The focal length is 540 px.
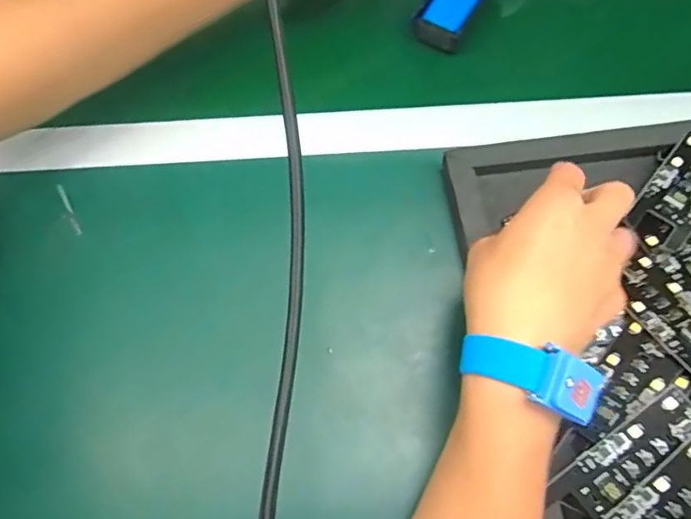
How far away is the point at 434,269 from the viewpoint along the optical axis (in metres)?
0.383

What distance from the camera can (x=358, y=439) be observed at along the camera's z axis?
1.147ft

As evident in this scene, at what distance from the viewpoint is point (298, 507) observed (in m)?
0.336

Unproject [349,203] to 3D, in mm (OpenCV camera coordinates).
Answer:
(3, -42, 411)

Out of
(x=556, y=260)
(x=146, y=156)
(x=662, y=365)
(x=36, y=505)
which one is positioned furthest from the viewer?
(x=146, y=156)

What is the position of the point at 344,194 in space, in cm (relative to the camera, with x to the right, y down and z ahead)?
(0.0, -5.0, 41.3)

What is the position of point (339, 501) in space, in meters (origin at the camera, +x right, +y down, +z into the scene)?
(-0.004, 0.152, 0.335)

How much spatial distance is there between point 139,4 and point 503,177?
283 mm

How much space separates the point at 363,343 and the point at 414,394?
0.049 m

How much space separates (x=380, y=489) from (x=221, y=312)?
16.9 cm

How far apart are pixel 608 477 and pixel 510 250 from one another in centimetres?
14.1

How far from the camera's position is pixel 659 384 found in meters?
0.311

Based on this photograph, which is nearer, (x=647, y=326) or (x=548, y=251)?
(x=548, y=251)

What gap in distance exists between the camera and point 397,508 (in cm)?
32.6

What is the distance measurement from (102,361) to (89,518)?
0.102 meters

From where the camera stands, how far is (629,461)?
0.295 meters

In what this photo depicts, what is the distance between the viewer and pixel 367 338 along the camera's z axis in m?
0.372

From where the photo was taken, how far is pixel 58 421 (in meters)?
0.369

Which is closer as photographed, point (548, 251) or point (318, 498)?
point (548, 251)

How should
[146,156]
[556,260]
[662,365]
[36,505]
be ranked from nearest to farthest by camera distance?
[556,260] < [662,365] < [36,505] < [146,156]

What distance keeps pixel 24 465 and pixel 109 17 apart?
0.300 metres

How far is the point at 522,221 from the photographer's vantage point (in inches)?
11.24

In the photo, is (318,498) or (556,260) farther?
(318,498)
